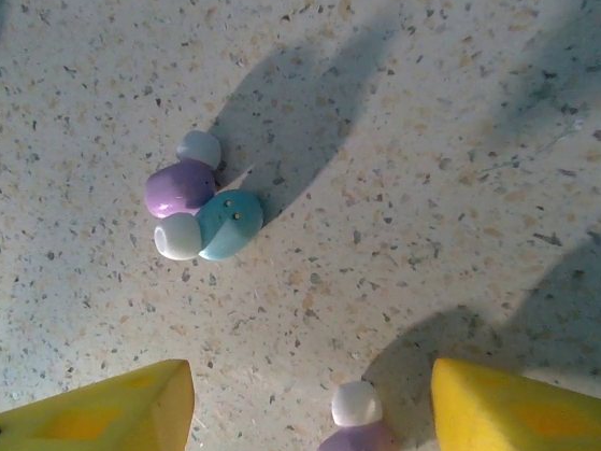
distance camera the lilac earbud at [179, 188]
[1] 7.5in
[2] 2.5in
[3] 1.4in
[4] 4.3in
4
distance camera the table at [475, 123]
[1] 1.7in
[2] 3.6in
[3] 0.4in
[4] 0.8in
2
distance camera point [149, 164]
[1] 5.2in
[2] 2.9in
1
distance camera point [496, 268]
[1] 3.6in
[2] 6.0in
1
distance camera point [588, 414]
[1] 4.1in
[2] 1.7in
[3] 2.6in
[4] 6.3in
3
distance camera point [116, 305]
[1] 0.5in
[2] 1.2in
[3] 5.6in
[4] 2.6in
3
